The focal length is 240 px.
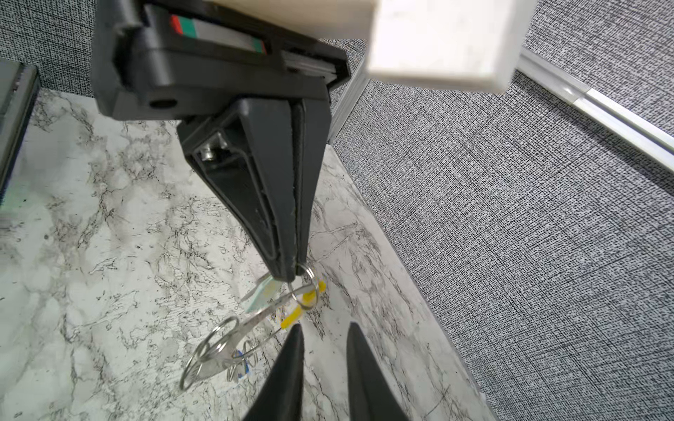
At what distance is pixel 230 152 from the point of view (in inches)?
4.55

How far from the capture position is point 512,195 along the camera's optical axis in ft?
1.638

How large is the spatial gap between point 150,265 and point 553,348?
0.722m

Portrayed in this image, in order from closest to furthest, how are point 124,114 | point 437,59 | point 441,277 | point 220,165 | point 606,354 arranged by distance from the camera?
point 437,59 < point 124,114 < point 220,165 < point 606,354 < point 441,277

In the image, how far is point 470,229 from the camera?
0.562 meters

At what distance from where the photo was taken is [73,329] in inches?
10.52

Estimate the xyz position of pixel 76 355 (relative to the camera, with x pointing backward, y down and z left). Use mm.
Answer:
(-256, 158, 272)

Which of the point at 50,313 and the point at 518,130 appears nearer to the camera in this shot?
the point at 50,313

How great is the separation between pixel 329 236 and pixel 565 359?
49.9 cm

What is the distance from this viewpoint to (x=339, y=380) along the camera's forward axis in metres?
0.376

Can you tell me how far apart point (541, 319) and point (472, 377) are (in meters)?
0.189

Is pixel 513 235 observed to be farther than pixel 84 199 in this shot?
Yes

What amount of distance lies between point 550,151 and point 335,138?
0.618 meters

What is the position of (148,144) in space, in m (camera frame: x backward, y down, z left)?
(-0.475, -0.109, 0.360)

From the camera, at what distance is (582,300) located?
1.388 feet

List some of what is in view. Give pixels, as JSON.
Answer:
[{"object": "yellow sleeve", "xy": [291, 318]}]

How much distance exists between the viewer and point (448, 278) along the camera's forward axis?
23.53 inches

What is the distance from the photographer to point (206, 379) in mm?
294
